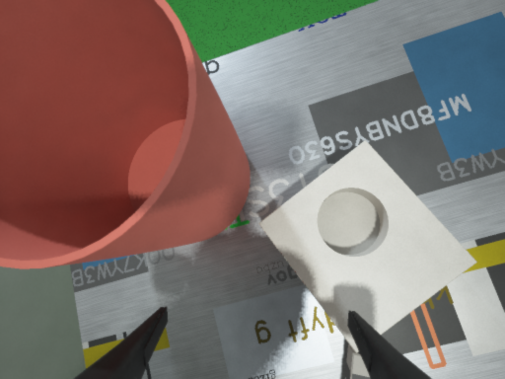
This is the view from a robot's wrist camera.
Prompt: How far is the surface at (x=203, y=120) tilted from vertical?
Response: 1 deg.

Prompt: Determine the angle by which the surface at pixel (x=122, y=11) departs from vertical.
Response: 1 deg.

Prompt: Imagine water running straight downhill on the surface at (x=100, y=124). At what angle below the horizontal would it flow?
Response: 88 deg.

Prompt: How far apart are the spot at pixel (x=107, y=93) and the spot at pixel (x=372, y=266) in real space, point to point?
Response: 7 in.

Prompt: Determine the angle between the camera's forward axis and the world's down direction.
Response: 12 deg.

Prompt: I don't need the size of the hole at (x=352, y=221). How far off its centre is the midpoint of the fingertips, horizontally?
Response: 3 in.

